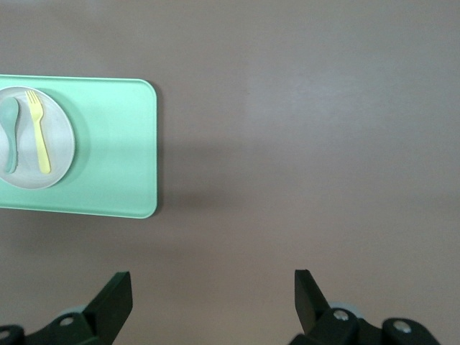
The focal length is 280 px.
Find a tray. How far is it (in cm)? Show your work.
Pixel: (109, 180)
Opposite edges: (76, 213), (80, 78)
Size in the image = sqrt((80 - 76)^2 + (213 - 78)^2) = 135 px
True size: about 26.9 cm
Distance from the camera = focal length * true size / size in the image = 280 * 26.9 / 135 = 55.8 cm
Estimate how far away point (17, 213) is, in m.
0.587
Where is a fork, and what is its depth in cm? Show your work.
Pixel: (36, 107)
Opposite edges: (32, 91), (47, 173)
Size in the image = sqrt((47 - 32)^2 + (173 - 91)^2) = 83 px
True size: about 16.0 cm
Distance from the camera = focal length * true size / size in the image = 280 * 16.0 / 83 = 54.0 cm
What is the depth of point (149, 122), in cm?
52.1
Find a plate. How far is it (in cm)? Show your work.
Pixel: (56, 127)
Opposite edges: (37, 90), (37, 188)
Size in the image = 188 - 90 = 98 px
True size: about 19.5 cm
Distance from the camera = focal length * true size / size in the image = 280 * 19.5 / 98 = 55.7 cm
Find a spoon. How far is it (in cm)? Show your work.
Pixel: (10, 106)
Opposite edges: (9, 97), (9, 173)
Size in the image = 173 - 97 = 76 px
True size: about 15.0 cm
Distance from the camera = focal length * true size / size in the image = 280 * 15.0 / 76 = 55.3 cm
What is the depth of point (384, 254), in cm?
52.7
